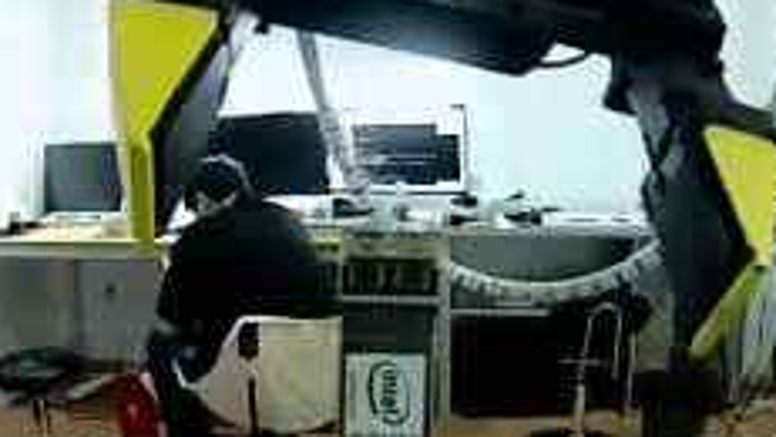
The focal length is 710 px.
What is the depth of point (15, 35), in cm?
280.4
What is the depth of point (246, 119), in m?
2.92
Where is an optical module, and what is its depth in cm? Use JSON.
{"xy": [384, 408], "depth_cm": 11.5}
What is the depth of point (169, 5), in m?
0.11
